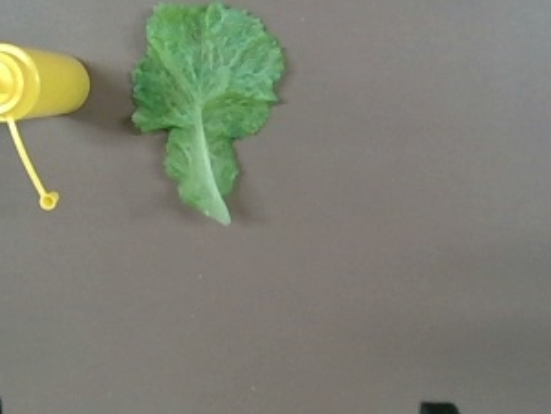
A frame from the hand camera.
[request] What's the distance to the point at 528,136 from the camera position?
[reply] about 0.572 m
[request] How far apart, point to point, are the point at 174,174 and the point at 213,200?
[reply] about 0.039 m
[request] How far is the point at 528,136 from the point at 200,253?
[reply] about 0.282 m
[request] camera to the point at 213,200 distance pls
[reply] about 0.542 m
